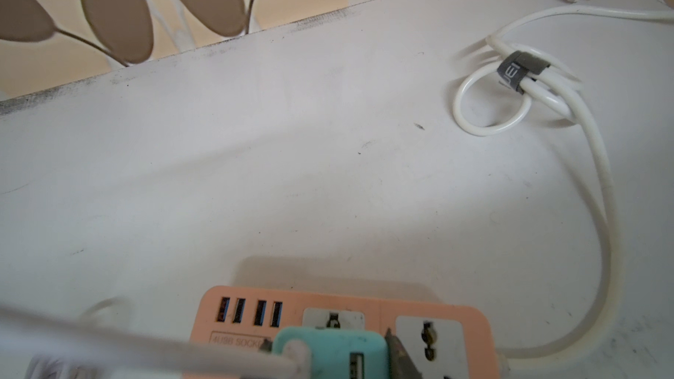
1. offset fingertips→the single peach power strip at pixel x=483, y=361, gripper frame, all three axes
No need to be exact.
To get to the single peach power strip at pixel x=483, y=361: 8 centimeters to the right, 3 centimeters down and 2 centimeters forward.
